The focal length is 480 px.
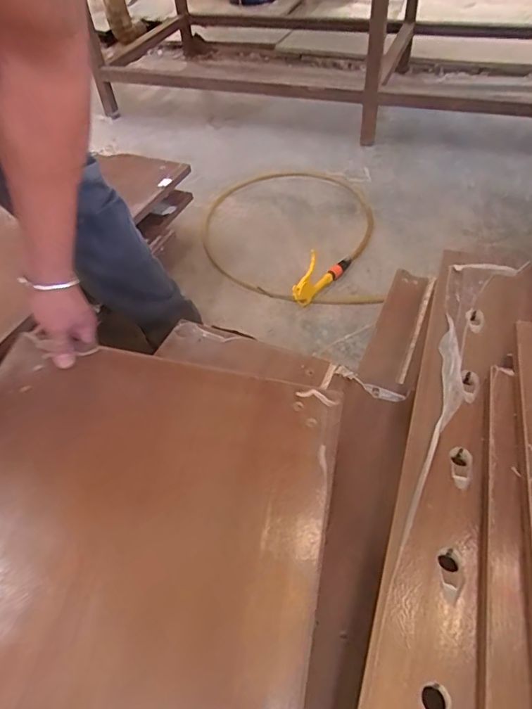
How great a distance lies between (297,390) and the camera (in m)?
0.593

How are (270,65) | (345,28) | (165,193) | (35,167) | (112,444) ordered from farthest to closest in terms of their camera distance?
(345,28) > (270,65) > (165,193) > (112,444) > (35,167)

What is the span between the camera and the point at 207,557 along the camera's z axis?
0.488 m

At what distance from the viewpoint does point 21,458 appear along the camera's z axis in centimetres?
52.1

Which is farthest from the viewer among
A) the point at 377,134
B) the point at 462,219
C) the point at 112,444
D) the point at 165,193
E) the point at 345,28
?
the point at 345,28

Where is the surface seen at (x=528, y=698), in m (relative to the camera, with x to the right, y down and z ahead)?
(0.171, 0.224, 0.312)

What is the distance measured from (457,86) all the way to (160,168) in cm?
111.5

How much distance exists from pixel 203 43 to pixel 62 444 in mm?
1937

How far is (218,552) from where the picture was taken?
49.0 centimetres

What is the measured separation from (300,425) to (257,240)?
741 mm

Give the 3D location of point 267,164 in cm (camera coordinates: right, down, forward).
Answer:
(0.5, -56.5, 142.1)

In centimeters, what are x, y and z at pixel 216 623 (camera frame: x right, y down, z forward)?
(-4.8, 25.8, 45.8)

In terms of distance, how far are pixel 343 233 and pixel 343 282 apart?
0.162 meters

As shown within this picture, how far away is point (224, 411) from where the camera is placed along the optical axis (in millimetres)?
570

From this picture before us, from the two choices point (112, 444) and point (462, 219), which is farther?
point (462, 219)

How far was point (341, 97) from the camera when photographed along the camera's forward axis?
141.7cm

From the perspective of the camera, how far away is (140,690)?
426mm

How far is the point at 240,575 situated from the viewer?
47.9 cm

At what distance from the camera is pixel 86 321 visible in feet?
2.009

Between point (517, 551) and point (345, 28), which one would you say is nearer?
point (517, 551)

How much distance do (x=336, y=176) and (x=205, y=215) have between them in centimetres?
39.4

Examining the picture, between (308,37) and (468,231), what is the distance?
51.56 inches

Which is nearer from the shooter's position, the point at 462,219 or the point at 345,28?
the point at 462,219
